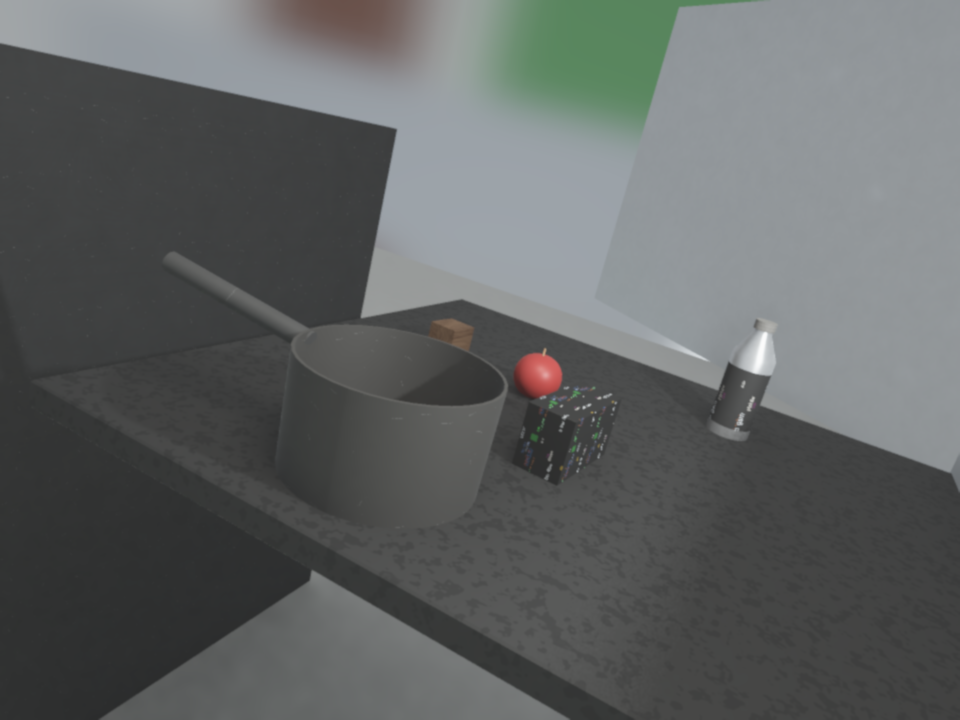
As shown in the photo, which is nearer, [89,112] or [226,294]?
[226,294]

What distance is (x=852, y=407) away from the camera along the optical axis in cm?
422.1

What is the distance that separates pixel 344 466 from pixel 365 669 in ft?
3.854

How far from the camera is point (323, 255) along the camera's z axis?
142.5 cm

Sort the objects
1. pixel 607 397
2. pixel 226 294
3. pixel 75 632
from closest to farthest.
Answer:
pixel 226 294
pixel 607 397
pixel 75 632

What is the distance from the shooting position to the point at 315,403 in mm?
583

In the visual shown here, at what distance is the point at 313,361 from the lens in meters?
0.700

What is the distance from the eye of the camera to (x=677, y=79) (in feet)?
19.065

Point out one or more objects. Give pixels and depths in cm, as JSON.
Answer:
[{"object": "box", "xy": [565, 431], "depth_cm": 73.9}, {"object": "pot", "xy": [366, 433], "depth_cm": 57.2}]

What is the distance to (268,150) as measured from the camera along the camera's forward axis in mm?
1201

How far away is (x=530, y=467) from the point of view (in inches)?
30.19

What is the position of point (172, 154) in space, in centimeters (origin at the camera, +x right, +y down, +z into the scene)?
(-44.7, -29.9, 104.0)

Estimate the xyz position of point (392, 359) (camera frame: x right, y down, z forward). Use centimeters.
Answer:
(-9.2, -0.1, 75.5)

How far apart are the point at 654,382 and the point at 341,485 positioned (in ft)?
2.493

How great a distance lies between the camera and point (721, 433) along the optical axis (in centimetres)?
103.6

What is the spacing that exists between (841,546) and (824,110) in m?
4.546

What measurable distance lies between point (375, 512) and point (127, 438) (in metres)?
0.245

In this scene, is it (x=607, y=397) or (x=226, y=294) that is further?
(x=607, y=397)
